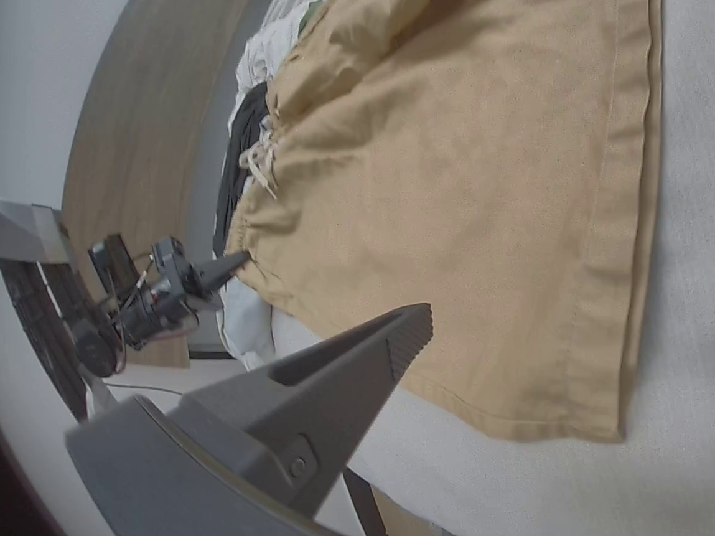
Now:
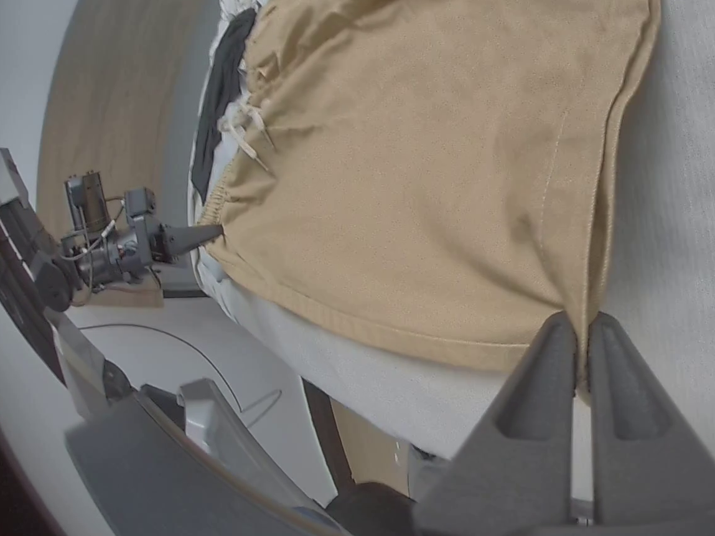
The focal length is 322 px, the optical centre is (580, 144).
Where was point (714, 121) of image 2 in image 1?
out of view
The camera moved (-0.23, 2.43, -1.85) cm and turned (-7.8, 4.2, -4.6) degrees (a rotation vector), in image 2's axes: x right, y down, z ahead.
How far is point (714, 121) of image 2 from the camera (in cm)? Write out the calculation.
Same point in image 1: out of view, so can't triangulate
Depth by eye ≈ 13.1 cm
